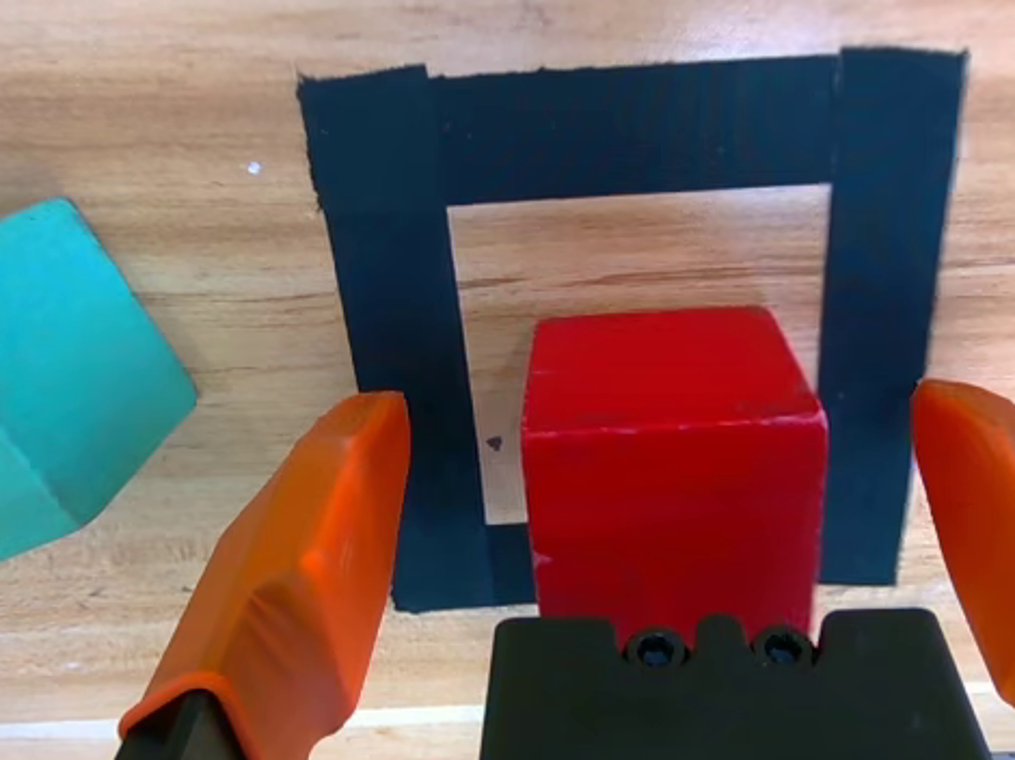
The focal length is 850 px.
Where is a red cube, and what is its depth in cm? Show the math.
Position in the image: (677, 424)
Edges: (526, 483), (824, 469)
Apparent span = √((824 - 526)² + (483 - 469)²) = 298 px
Physical span ≈ 3.8 cm
Distance = focal length · physical span / apparent span = 850 · 3.8 / 298 = 10.8 cm
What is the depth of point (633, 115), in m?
0.132
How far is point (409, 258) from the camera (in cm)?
14.1
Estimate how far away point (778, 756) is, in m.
0.067
